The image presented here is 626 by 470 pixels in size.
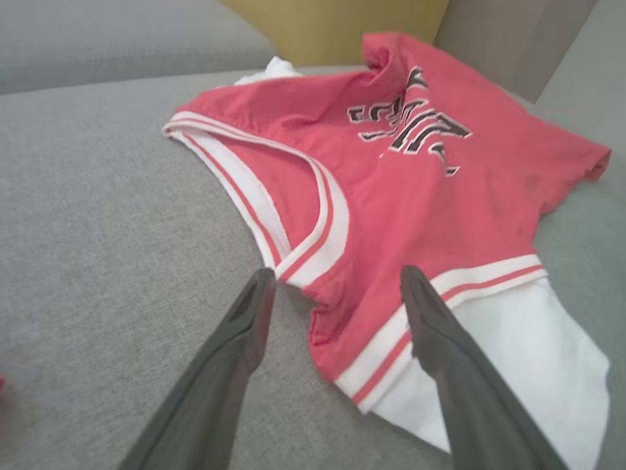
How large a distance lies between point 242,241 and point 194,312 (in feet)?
0.147

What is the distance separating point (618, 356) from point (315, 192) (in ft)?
0.713

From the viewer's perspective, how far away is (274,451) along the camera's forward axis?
0.112m

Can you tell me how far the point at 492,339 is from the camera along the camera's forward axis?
151 millimetres

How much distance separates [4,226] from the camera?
15.6 cm

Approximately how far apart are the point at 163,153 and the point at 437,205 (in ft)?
0.571

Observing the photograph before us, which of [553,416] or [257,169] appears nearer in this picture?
[553,416]

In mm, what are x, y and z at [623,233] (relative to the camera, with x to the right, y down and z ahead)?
(281, -2, 260)

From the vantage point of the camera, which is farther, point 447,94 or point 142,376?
point 447,94

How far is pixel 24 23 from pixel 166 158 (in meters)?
0.390

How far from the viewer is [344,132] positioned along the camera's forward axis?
0.258m

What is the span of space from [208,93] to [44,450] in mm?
237

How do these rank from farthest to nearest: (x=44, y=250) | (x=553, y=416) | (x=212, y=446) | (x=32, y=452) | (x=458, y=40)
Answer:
(x=458, y=40) → (x=44, y=250) → (x=553, y=416) → (x=32, y=452) → (x=212, y=446)

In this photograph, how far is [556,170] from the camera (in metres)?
0.279

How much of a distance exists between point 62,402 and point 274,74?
1.067 feet

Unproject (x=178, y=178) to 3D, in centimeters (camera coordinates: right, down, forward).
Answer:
(-8.0, -3.4, 19.7)

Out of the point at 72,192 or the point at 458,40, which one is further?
the point at 458,40

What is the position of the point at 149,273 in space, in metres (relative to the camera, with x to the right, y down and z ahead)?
(-0.075, 0.018, 0.150)

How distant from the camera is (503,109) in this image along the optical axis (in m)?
0.322

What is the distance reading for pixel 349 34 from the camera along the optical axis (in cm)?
54.7

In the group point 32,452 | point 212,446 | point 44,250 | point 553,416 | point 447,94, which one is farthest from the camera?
point 447,94

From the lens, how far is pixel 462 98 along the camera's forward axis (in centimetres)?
32.7

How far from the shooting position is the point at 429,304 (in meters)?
0.082
